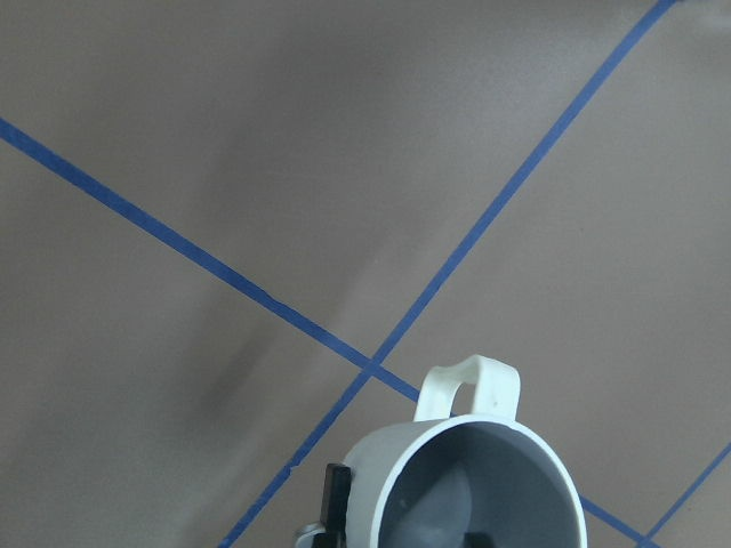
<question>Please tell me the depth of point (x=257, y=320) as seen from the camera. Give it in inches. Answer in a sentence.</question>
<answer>From where the picture was taken, point (x=257, y=320) is about 14.7 inches away.</answer>
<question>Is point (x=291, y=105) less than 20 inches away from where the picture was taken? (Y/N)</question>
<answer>Y.</answer>
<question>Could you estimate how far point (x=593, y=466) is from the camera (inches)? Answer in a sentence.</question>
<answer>Relative to the camera, point (x=593, y=466) sits at a depth of 19.8 inches.</answer>
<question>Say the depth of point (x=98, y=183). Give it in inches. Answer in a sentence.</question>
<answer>Seen from the camera, point (x=98, y=183) lies at a depth of 12.7 inches.</answer>
